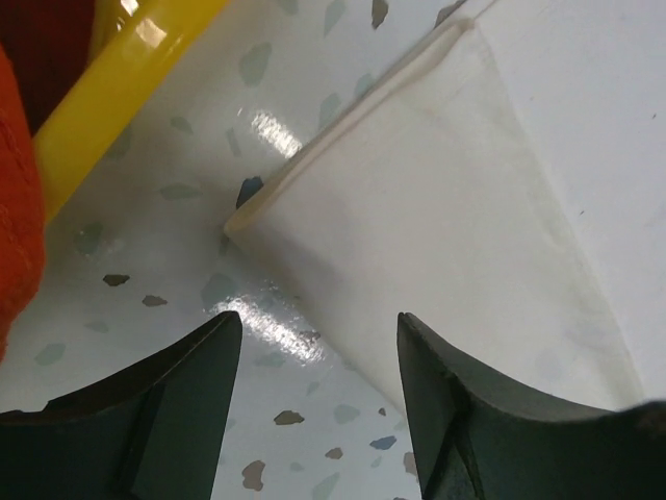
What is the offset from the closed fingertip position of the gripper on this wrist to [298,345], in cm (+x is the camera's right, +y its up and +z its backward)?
(-1.1, -1.9, -4.3)

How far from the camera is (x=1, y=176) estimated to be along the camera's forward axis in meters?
0.077

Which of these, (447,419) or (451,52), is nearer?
(447,419)

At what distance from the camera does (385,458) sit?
0.759 ft

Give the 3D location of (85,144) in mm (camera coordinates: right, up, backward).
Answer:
(-56, 24, -89)

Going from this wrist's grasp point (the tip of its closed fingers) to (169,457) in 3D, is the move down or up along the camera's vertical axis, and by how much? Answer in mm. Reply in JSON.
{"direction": "down", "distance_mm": 19}

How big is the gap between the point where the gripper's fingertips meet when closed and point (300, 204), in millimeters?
52

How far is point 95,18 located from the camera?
0.375 ft

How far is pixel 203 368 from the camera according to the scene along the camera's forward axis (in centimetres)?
10.6

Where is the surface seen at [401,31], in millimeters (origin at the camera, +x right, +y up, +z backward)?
(25, 91, -165)

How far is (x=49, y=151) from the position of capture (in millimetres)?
86

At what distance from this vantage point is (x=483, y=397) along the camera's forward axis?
75 millimetres

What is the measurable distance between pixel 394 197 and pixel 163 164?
0.098 m

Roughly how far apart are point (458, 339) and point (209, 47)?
0.182 meters

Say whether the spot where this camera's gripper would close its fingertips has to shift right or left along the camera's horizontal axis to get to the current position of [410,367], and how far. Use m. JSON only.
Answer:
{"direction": "right", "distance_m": 0.030}

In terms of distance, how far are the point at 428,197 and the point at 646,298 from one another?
0.189m

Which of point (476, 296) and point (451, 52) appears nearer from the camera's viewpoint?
point (451, 52)

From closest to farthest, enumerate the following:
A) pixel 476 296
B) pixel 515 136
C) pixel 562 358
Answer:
pixel 515 136 → pixel 476 296 → pixel 562 358

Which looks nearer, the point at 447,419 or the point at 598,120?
the point at 447,419

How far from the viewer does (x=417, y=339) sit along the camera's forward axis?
0.114m

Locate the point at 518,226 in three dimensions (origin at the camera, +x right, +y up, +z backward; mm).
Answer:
(95, 14, -214)

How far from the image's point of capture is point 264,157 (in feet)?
0.532

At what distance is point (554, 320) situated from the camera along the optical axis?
244 mm

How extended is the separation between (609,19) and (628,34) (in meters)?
0.015

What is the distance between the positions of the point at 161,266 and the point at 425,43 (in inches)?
5.60

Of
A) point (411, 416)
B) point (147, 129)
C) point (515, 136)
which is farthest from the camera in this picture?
point (515, 136)

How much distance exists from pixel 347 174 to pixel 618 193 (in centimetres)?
16.8
